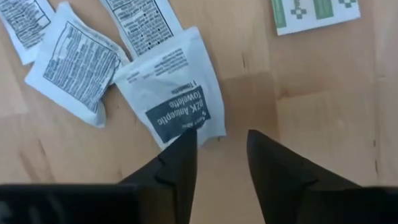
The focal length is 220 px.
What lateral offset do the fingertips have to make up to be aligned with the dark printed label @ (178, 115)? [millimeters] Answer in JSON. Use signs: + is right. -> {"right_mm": -24}
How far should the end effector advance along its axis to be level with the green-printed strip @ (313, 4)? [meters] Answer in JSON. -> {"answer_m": 0.007}
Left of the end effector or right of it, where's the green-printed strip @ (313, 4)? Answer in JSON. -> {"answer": "right"}
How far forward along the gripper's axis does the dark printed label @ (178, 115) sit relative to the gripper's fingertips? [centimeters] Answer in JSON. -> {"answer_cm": 0.8}
